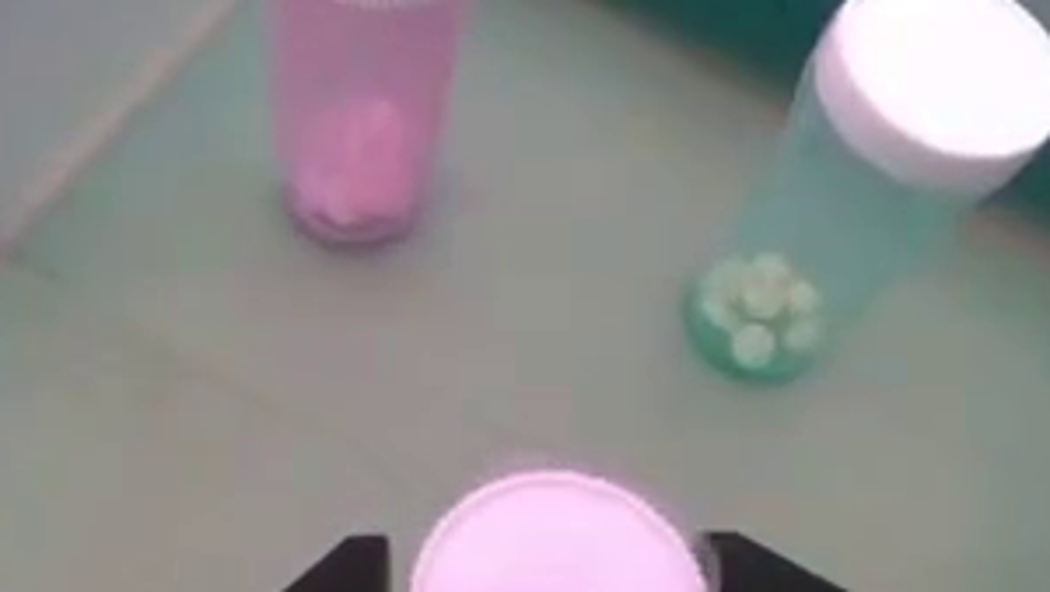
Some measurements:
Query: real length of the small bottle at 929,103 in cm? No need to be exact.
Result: Approximately 6 centimetres.
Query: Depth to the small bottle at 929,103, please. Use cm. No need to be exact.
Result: Approximately 12 centimetres.
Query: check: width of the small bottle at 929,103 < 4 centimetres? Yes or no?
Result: Yes
